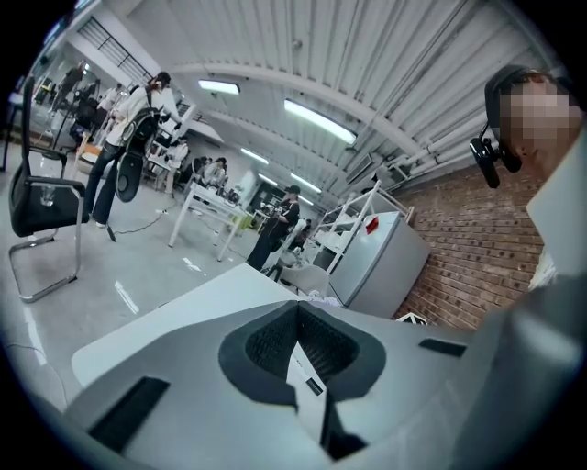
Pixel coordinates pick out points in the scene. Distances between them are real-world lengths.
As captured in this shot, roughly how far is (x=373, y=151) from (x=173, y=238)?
11.149 feet

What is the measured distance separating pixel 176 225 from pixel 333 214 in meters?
3.29

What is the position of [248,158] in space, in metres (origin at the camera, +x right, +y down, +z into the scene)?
(-1.670, -2.580, 4.314)

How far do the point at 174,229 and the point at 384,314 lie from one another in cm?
242.1

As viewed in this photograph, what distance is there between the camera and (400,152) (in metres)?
1.76

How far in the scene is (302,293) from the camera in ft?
3.99

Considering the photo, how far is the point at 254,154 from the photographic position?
4.20 metres

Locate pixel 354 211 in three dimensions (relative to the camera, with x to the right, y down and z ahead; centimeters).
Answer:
(107.6, -39.7, 245.0)

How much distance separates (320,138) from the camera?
263.0 centimetres

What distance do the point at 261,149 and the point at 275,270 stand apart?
4403 millimetres

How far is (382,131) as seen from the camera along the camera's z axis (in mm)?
1441

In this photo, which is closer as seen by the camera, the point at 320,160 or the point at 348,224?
the point at 348,224

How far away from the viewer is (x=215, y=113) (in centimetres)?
305.0

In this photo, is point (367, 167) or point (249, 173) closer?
point (367, 167)

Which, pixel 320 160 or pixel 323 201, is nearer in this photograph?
pixel 320 160

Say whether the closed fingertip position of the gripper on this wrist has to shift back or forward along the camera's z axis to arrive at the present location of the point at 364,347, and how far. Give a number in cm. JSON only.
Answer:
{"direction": "back", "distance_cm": 5.7}

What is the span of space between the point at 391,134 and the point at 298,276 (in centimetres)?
213.6

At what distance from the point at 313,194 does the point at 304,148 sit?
1.49 metres

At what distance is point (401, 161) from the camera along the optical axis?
1583 millimetres

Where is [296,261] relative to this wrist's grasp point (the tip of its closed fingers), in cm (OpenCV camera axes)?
(-0.2, 60.2, 306.2)

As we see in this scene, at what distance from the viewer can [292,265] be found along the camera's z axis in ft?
9.35

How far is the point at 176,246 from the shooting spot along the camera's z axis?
153.2cm

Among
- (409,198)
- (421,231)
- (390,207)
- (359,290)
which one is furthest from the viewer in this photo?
(409,198)

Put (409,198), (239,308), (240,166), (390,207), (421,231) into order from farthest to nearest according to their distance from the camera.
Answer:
(240,166) → (409,198) → (390,207) → (421,231) → (239,308)

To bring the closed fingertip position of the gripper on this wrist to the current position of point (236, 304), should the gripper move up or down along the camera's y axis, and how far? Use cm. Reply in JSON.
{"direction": "down", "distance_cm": 13.8}

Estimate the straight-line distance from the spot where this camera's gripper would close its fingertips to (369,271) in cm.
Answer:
105.9

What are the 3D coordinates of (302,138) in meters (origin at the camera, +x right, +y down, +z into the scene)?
(0.137, -2.272, 2.943)
